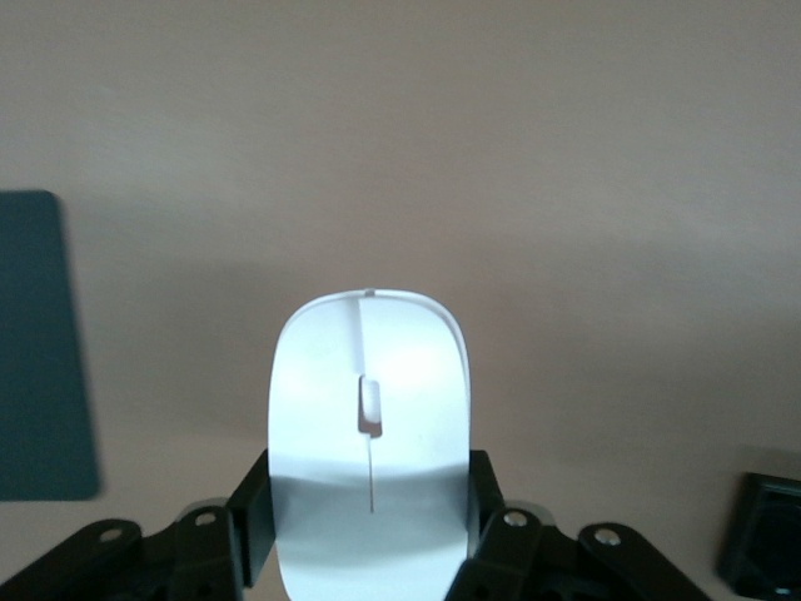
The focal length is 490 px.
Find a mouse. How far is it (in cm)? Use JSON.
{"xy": [368, 407], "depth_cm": 13.9}
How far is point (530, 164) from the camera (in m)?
0.289
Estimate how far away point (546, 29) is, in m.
0.276
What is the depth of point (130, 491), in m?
0.328
